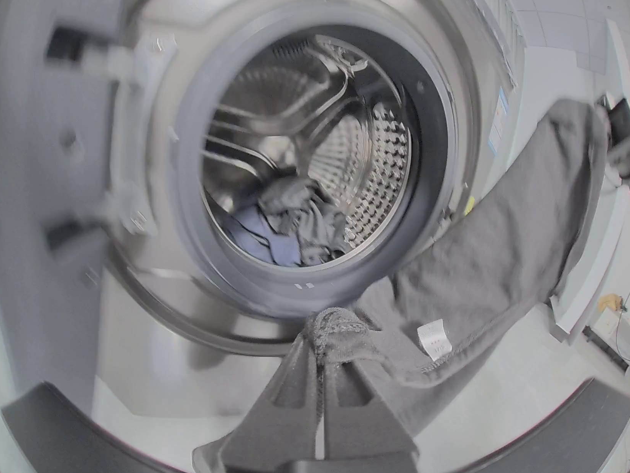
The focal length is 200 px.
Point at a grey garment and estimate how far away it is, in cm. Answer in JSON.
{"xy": [296, 207], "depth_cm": 34.1}
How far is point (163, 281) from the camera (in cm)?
14.4
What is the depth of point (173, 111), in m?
0.099
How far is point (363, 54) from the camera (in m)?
0.179
